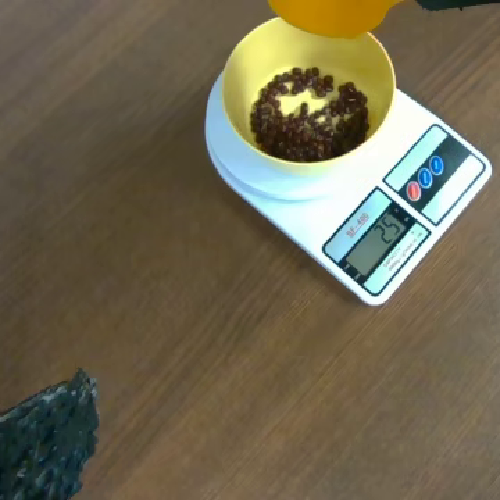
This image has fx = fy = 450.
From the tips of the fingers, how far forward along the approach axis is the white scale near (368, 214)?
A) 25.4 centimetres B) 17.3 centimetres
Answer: A
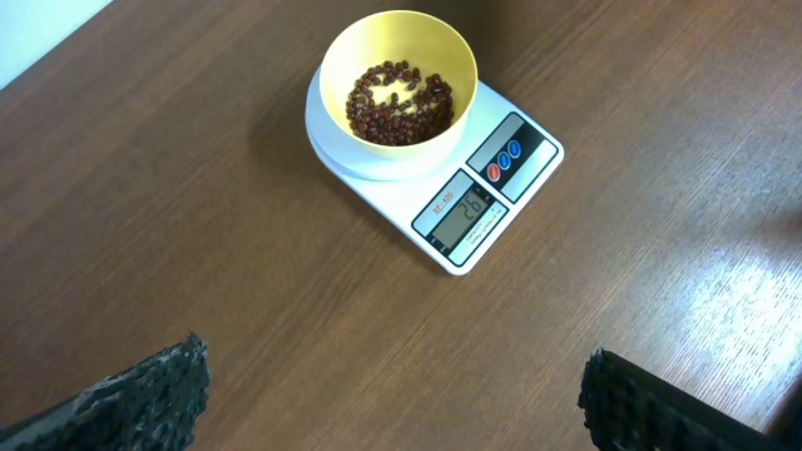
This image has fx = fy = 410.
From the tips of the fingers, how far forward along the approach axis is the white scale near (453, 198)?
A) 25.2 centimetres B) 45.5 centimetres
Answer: A
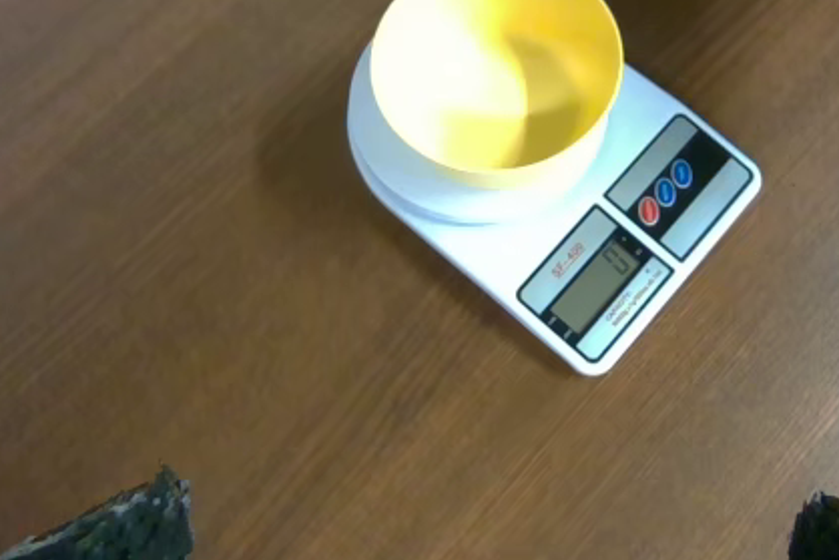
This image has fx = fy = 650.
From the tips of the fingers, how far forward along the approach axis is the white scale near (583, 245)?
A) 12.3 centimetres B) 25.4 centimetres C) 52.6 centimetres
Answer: B
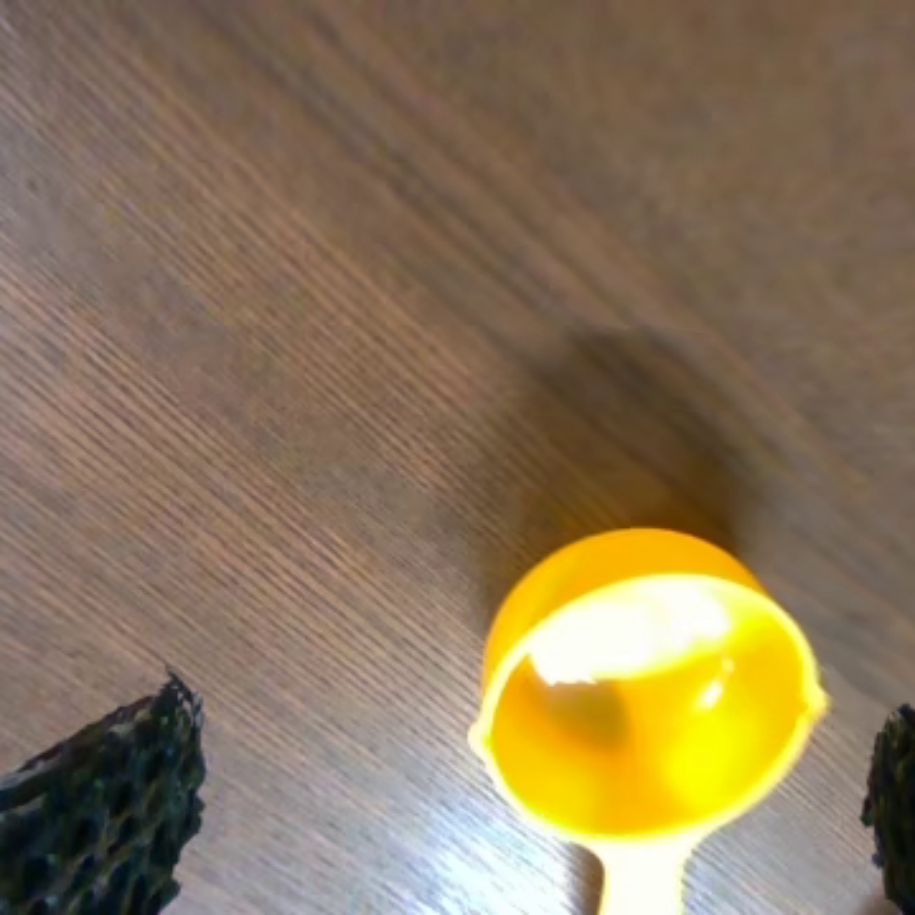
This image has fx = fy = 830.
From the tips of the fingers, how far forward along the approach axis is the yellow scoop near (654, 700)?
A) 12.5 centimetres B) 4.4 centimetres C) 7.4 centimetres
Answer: C
